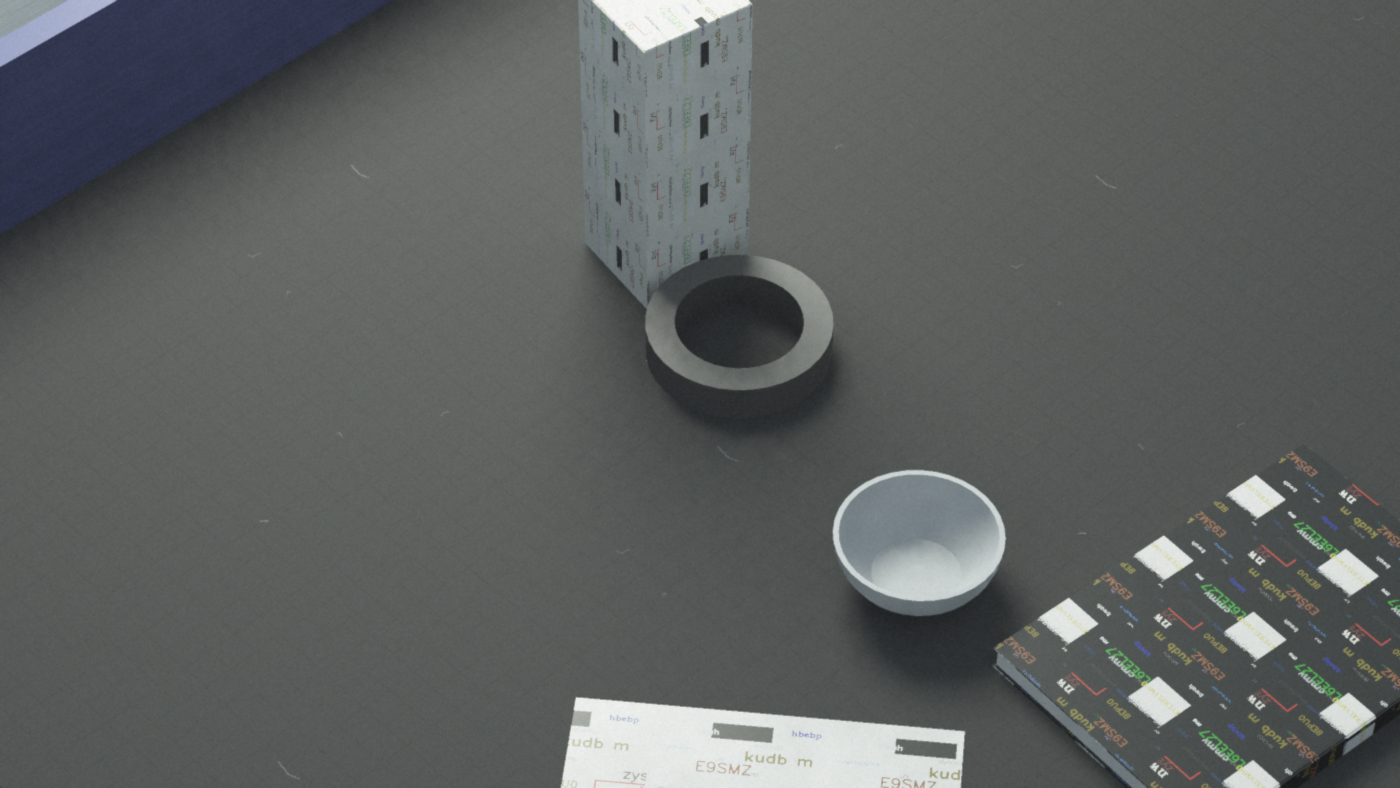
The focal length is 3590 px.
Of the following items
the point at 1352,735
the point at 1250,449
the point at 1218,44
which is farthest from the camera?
the point at 1218,44

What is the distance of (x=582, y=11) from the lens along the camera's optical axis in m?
2.04

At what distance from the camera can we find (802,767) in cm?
190.7

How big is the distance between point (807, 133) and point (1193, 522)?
1.295 ft

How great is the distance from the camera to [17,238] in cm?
217.8

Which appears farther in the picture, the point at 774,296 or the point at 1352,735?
the point at 774,296

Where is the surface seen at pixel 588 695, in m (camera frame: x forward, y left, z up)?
(1.940, 0.060, -0.163)

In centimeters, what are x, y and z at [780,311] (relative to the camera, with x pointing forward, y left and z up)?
(213.4, -4.8, 4.9)

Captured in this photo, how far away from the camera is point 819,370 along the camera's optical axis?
208.7cm

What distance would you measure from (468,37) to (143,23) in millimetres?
232

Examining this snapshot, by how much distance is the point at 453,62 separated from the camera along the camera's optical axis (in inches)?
90.09

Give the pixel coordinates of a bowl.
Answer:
(918, 541)

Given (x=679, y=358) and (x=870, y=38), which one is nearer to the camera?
(x=679, y=358)

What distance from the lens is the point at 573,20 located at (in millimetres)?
2316

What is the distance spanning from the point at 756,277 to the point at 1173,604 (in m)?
0.33

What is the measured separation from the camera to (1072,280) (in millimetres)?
2156

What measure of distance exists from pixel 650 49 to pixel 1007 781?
1.473 feet

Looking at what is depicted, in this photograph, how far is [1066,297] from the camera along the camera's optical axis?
7.042ft
